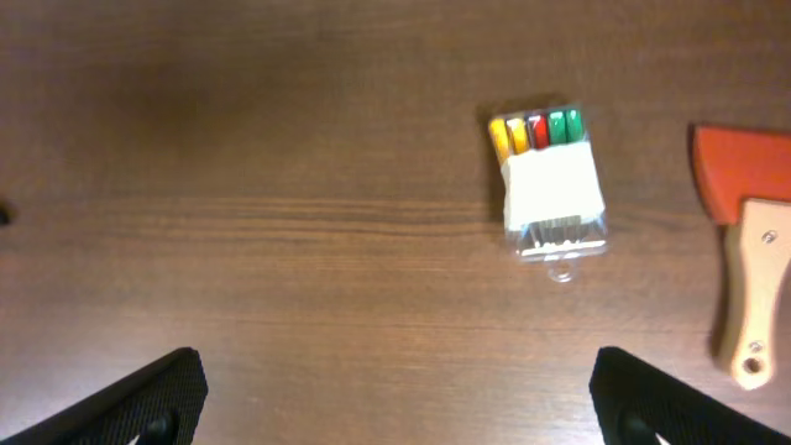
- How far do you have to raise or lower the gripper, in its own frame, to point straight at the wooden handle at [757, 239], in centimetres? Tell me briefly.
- Move the gripper 5.5 cm down.
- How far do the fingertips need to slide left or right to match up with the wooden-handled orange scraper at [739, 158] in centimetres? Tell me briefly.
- Should be 25.2 cm to the right.
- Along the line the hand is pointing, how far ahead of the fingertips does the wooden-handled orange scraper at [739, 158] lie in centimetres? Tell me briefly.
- 21.2 cm from the fingertips.
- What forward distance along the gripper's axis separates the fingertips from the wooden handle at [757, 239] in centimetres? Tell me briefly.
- The wooden handle at [757, 239] is 17.7 cm ahead.
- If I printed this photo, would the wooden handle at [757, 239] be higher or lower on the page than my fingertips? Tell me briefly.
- The wooden handle at [757, 239] is higher in the photo.
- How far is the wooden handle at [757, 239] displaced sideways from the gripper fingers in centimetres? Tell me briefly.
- I'd say 25.3 cm to the right.
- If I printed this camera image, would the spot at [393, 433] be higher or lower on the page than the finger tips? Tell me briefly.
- In the camera image, the spot at [393, 433] appears lower than the finger tips.
